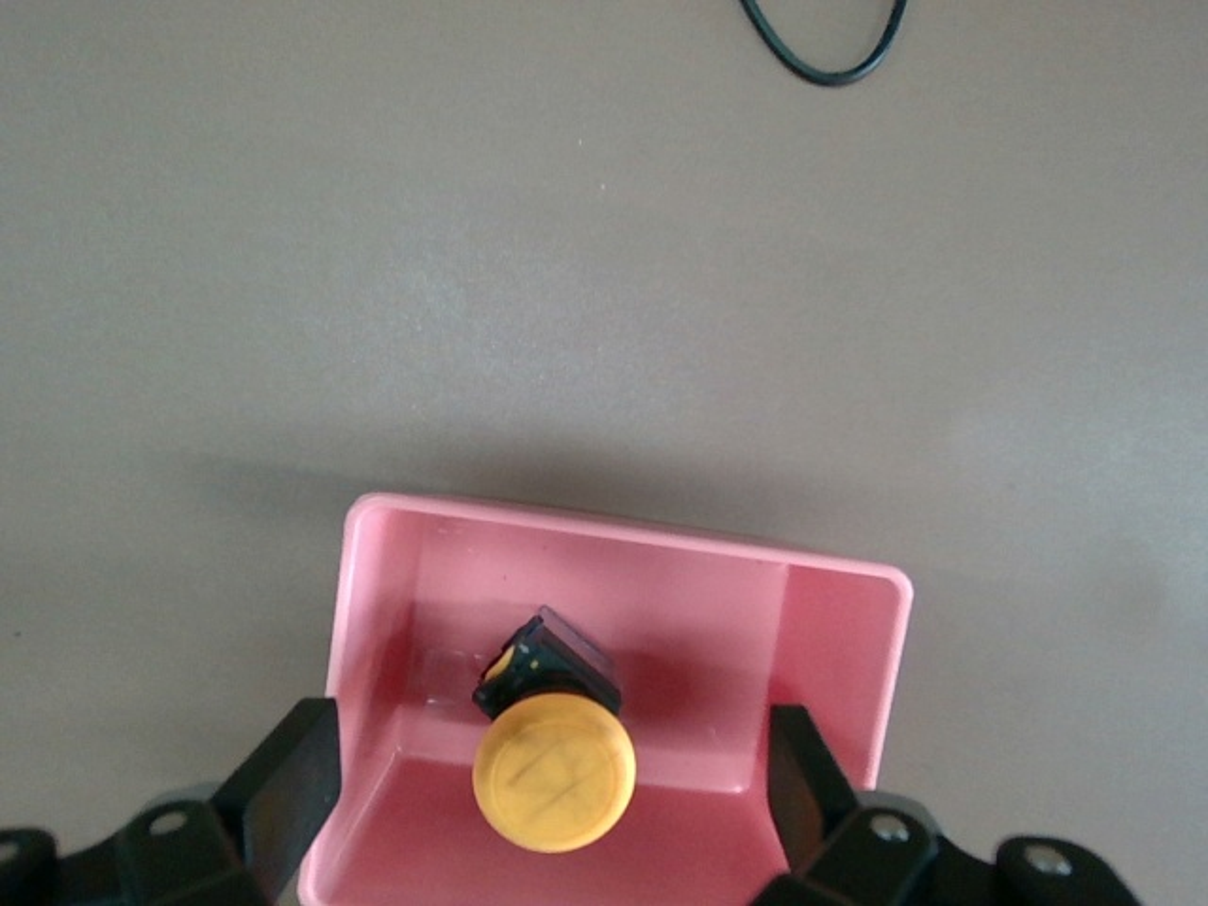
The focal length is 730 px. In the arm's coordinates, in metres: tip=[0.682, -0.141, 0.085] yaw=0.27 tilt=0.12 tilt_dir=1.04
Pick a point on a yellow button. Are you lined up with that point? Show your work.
Yellow button: at (555, 765)
Spot straight below the gripper: (559, 698)
Offset right in the image ~ -0.001 m
Offset up in the image ~ -0.014 m
Image right, in the arm's axes = (cos(yaw), sin(yaw)) = (cos(0.27), sin(0.27)) = (0.964, 0.267)
Image up, in the arm's axes = (-sin(yaw), cos(yaw)) = (-0.267, 0.964)
Move = offset right * image right + offset up * image up = -0.001 * (0.964, 0.267) + (-0.014) * (-0.267, 0.964) = (0.003, -0.014) m
Target = tip + move = (0.682, -0.141) + (0.003, -0.014) = (0.685, -0.155) m
Distance to move = sqrt(0.003**2 + (-0.014)**2) = 0.014 m
Lined up (within 0.02 m)? 0.014 < 0.02, so yes
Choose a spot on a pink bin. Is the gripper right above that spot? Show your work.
Pink bin: at (720, 631)
Spot straight below the gripper: (559, 698)
Offset right in the image ~ 0.059 m
Offset up in the image ~ -0.006 m (measured in the arm's xy plane; from this camera angle, the point appears above the landing spot)
Image right, in the arm's axes = (cos(yaw), sin(yaw)) = (cos(0.27), sin(0.27)) = (0.964, 0.267)
Image up, in the arm's axes = (-sin(yaw), cos(yaw)) = (-0.267, 0.964)
Move = offset right * image right + offset up * image up = 0.059 * (0.964, 0.267) + (-0.006) * (-0.267, 0.964) = (0.058, 0.010) m
Target = tip + move = (0.682, -0.141) + (0.058, 0.010) = (0.740, -0.131) m
Distance to move = sqrt(0.058**2 + 0.010**2) = 0.059 m
Lined up (within 0.02 m)? 0.059 >= 0.02, so no
